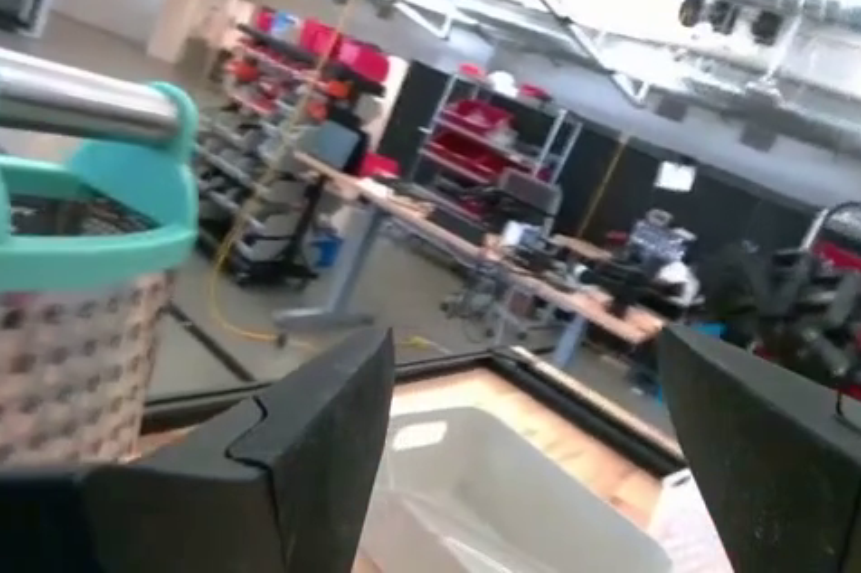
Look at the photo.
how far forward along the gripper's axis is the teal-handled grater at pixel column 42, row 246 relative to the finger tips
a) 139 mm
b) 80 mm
b)
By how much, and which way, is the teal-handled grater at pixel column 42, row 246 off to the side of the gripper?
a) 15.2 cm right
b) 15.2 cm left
b)
